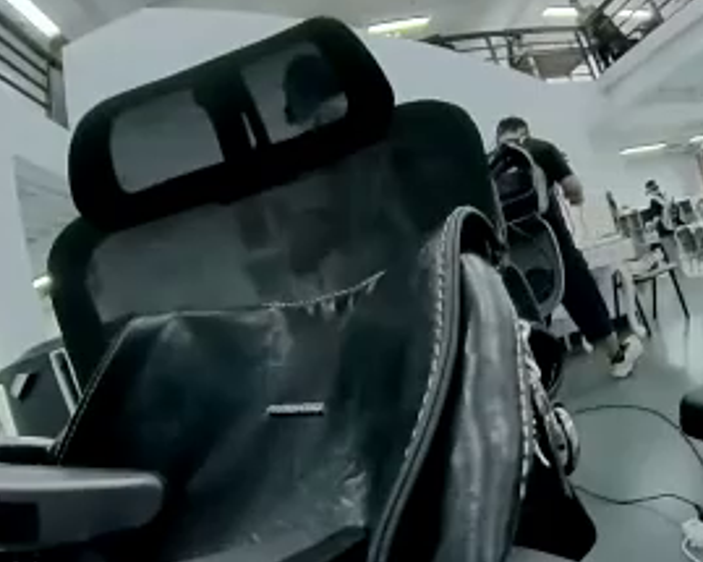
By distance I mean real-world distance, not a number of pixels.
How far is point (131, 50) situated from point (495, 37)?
393.5cm

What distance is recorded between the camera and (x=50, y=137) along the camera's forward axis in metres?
2.554

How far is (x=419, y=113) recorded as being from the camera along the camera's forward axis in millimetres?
433

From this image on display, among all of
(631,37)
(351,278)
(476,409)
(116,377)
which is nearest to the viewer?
(476,409)

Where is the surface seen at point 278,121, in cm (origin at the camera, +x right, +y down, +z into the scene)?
(-8.4, -18.1, 43.9)

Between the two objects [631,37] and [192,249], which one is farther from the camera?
[631,37]

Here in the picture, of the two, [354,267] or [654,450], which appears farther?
[654,450]

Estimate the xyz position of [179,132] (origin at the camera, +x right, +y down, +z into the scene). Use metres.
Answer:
(-0.201, -0.176, 0.440)

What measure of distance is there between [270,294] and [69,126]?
332.7cm

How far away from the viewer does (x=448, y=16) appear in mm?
5028

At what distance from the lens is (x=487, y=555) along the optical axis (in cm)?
6.6

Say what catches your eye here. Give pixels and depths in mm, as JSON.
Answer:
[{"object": "chair", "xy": [239, 134], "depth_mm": 447}]

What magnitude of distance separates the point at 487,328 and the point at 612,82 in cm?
538.2

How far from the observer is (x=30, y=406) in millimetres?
1320

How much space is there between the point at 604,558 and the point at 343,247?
1.076 m

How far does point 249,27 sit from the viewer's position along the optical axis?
277.1cm

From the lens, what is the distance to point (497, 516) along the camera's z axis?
2.68 inches

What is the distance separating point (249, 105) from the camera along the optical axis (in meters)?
0.443
